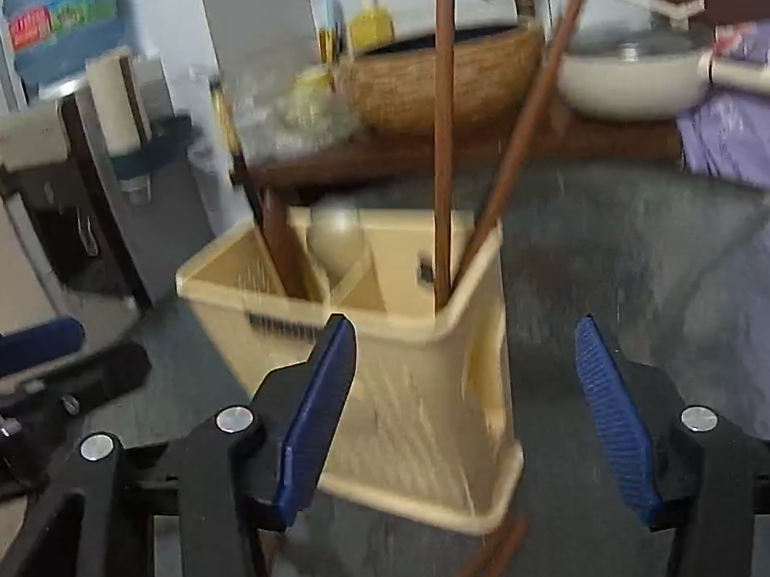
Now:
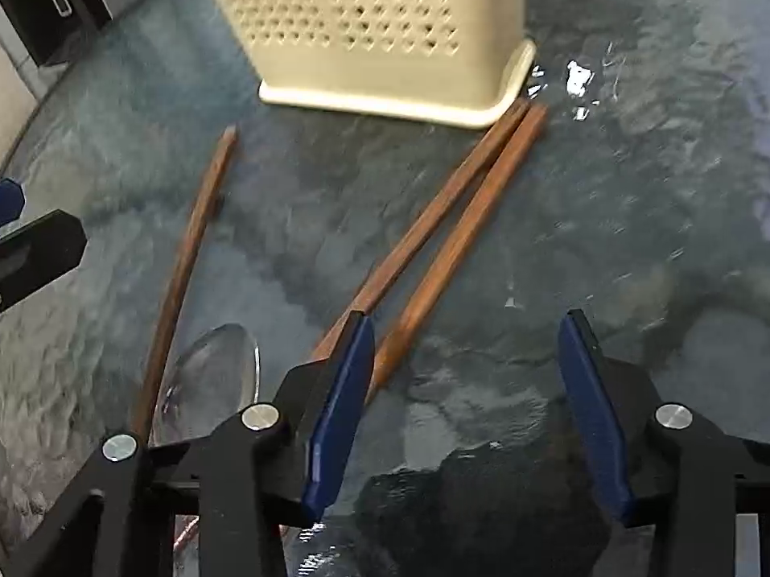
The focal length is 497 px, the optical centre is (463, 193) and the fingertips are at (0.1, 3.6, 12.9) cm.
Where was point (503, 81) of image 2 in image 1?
[496, 496]
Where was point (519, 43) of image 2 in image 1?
[509, 451]
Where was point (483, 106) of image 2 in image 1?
[480, 515]
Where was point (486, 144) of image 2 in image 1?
[485, 548]
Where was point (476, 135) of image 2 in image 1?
[476, 541]
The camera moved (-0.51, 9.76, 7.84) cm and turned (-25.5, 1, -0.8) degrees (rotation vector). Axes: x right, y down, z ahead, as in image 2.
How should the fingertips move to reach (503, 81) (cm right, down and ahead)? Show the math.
Match in image 1: (496, 496)
Lens distortion: too large to triangulate
Depth by eye ≈ 20.1 cm
Right of the camera = (x − centre x) × depth / focal length = (503 − 463) × 20.1 / 497 = 1.6 cm
Down from the camera = (y − centre y) × depth / focal length = (81 − 193) × 20.1 / 497 = -4.5 cm
Offset = (right, down, depth) − fingertips = (1.6, -4.5, 20.1) − (0.1, 3.6, 12.9) = (1.5, -8.1, 7.2) cm
Between the fingers? no
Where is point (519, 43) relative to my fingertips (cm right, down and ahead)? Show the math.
Match in image 1: (509, 451)
Lens distortion: too large to triangulate
Depth by eye ≈ 21.3 cm
Right of the camera ≈ 2.5 cm
Down from the camera ≈ -6.7 cm
Offset = (right, down, depth) − fingertips = (2.5, -6.7, 21.3) − (0.1, 3.6, 12.9) = (2.4, -10.3, 8.4) cm
Between the fingers? no
